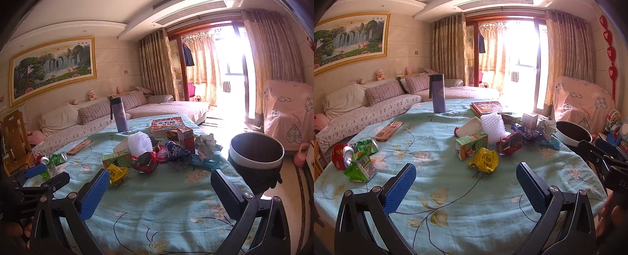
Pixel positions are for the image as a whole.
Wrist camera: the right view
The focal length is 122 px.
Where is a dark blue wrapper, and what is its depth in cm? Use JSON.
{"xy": [528, 133], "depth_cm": 31.7}
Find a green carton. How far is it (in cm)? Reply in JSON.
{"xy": [471, 144], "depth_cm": 28.9}
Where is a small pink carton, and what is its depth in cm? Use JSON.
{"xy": [529, 121], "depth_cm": 35.1}
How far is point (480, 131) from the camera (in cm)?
33.2
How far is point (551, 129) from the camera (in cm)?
32.2
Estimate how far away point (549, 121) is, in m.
0.321
